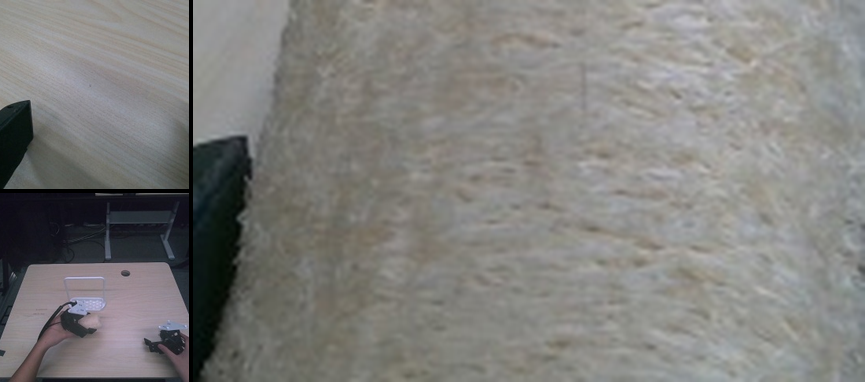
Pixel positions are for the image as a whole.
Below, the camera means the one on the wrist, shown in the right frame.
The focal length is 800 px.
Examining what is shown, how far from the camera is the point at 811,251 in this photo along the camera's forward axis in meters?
0.070

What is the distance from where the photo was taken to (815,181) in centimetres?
7.3

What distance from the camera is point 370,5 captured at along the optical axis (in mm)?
73

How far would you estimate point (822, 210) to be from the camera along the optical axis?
0.237 feet

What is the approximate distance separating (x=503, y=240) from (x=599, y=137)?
0.038ft

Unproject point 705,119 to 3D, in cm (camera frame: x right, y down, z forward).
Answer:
(1.4, -0.6, 6.8)

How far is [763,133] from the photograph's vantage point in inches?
2.75

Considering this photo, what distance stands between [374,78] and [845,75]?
0.045m

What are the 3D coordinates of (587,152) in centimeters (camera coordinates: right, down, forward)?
(0.4, -0.3, 6.4)

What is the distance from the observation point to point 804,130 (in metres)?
0.073

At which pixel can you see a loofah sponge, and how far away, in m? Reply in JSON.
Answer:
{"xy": [569, 233], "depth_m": 0.062}

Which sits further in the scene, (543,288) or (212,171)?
(212,171)

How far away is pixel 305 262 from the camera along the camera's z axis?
66mm

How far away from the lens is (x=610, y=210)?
2.47 inches

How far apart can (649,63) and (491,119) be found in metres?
0.014

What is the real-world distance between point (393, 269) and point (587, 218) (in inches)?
0.62
